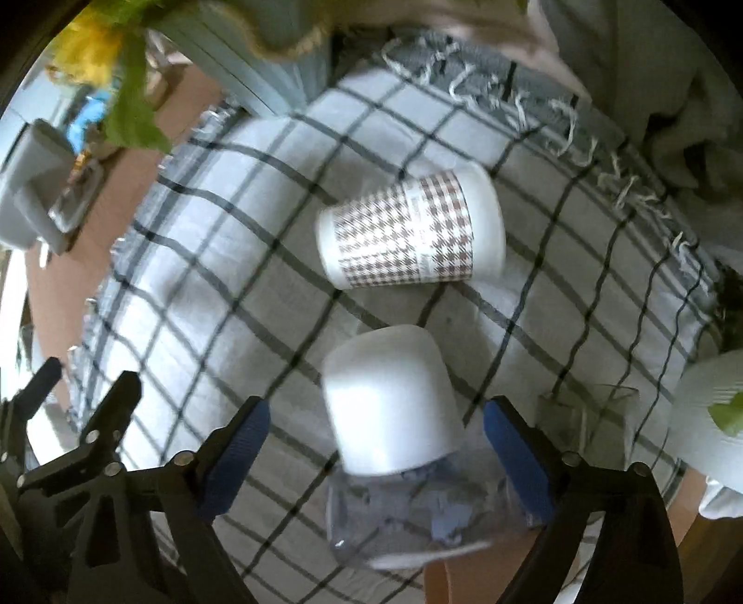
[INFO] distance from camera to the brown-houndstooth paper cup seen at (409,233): 13.6 centimetres.
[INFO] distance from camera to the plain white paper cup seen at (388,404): 12.1 centimetres.
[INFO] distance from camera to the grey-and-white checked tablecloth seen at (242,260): 20.0 centimetres.
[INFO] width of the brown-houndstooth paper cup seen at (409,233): 5.6 centimetres.
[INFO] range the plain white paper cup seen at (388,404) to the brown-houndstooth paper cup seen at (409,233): 8.2 centimetres.
